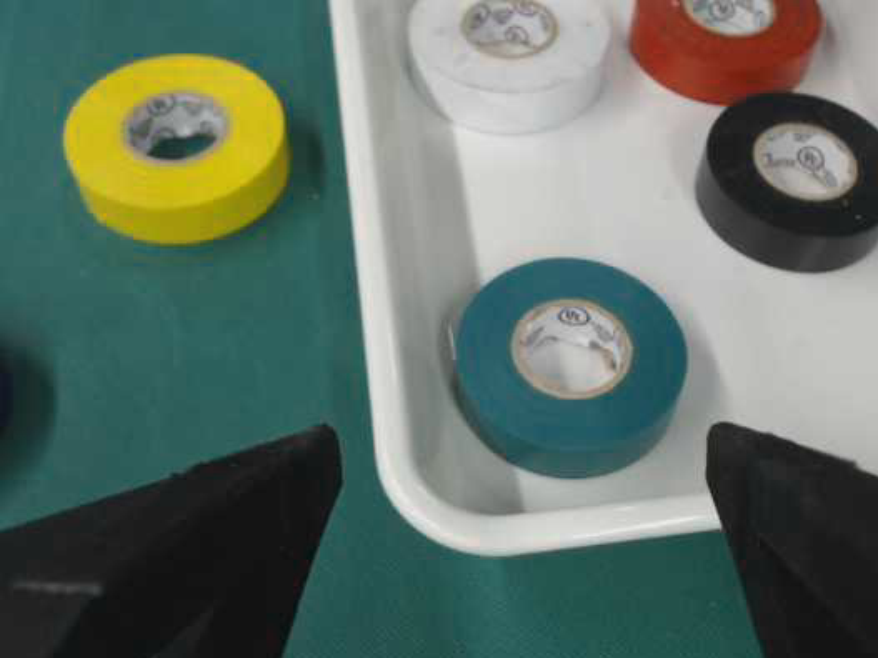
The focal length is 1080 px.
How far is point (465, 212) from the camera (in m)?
0.384
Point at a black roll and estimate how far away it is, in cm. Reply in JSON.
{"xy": [790, 232], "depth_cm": 36.1}
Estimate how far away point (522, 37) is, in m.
0.417
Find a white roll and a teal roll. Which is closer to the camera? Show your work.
White roll: at (502, 65), depth ≈ 39.7 cm
Teal roll: at (560, 425), depth ≈ 31.7 cm
Comparison: 31.7 < 39.7
Answer: teal roll
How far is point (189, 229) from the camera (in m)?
0.367
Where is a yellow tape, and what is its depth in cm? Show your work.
Pixel: (194, 199)
Edges: (71, 167), (284, 131)
Span in pixels = √((284 − 71)² + (167 − 131)²) = 216 px
Real span ≈ 7.2 cm
Distance from the camera = focal length × real span ÷ span in pixels = 1080 × 7.2 ÷ 216 = 36.0 cm
